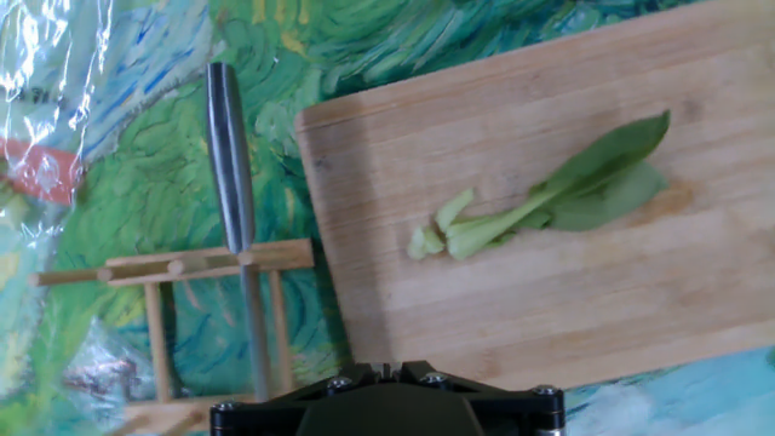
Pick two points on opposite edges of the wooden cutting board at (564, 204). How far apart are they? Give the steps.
True size ≈ 23.6 cm
Edges: (531, 47), (601, 379)
Apparent size = √((601 - 531)² + (379 - 47)²) = 339 px
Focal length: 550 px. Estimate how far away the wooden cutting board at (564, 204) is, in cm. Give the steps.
Distance = focal length · true size / apparent size = 550 · 23.6 / 339 = 38.3 cm
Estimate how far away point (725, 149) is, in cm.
37.0
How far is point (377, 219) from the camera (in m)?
0.396
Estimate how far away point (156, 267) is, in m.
0.383
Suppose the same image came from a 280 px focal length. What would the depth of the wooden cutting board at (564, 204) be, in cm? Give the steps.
Distance = focal length · true size / apparent size = 280 · 23.6 / 339 = 19.5 cm
